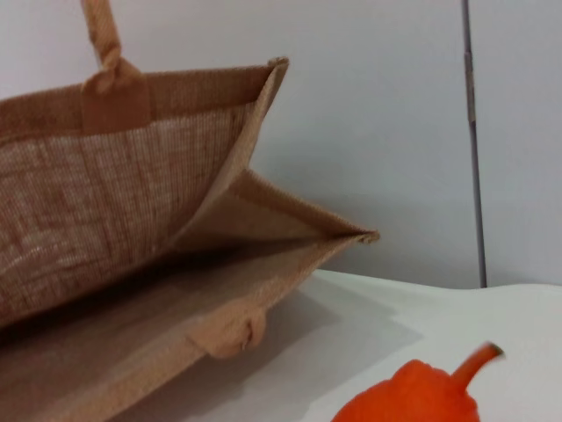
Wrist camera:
Range to the point at 467,54 in mm?
Answer: 324 mm
I want to know how far the point at 526,205 is from the camera. Report lengths in mm.
Answer: 342 mm
How far is the point at 506,337 from me, looking through this camera in mm?
Answer: 305 mm
In terms of distance to the camera, which is greater: the point at 378,136 or the point at 526,156?
Answer: the point at 378,136
What depth would a depth sensor at the camera report for the point at 424,63 in mm?
Answer: 342 mm
